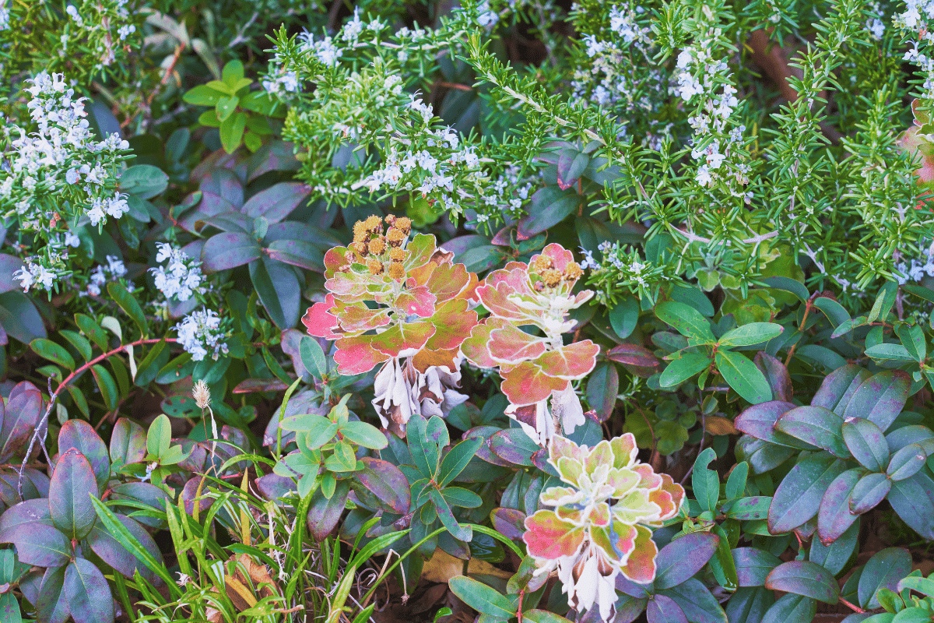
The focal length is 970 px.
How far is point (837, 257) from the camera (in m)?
0.621
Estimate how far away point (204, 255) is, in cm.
64.5
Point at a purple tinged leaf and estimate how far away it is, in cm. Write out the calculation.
Position in the image: (73, 495)
Endpoints: (71, 448), (75, 539)
Size in the image = √((75 − 71)² + (539 − 448)²) = 91 px
True size ≈ 5.1 cm
Depth = focal length × true size ÷ size in the image = 970 × 5.1 ÷ 91 = 54.4 cm
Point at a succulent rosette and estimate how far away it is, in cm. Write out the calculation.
Position in the image: (397, 315)
Endpoints: (369, 218), (429, 413)
Size in the image = √((429 − 369)² + (413 − 218)²) = 204 px
True size ≈ 11.1 cm
Depth = focal length × true size ÷ size in the image = 970 × 11.1 ÷ 204 = 52.8 cm
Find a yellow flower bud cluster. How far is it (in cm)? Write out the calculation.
Position in the image: (382, 244)
Endpoints: (373, 216), (393, 279)
Size in the image = √((393 − 373)² + (279 − 216)²) = 66 px
True size ≈ 3.4 cm
Depth = focal length × true size ÷ size in the image = 970 × 3.4 ÷ 66 = 50.0 cm
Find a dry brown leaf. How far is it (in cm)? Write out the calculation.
Position in the image: (456, 568)
Endpoints: (423, 567), (512, 575)
Size in the image = √((512 − 423)² + (575 − 567)²) = 89 px
True size ≈ 5.4 cm
Depth = focal length × true size ÷ size in the image = 970 × 5.4 ÷ 89 = 58.9 cm
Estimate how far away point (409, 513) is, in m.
0.533
